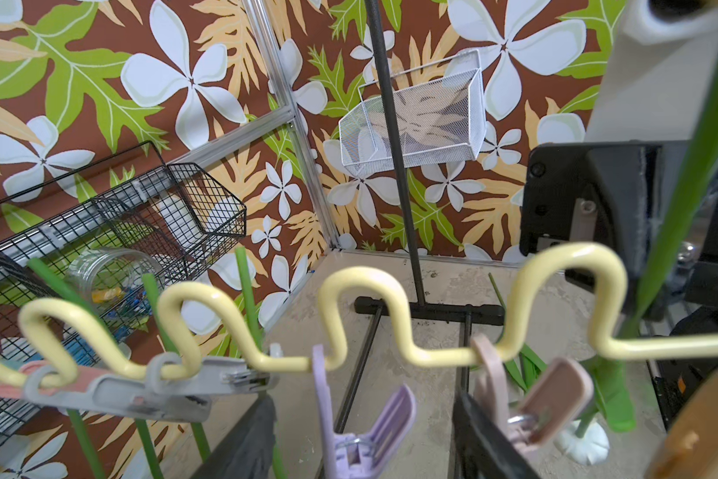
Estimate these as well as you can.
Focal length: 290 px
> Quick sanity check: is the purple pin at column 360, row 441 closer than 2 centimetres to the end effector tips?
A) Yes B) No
A
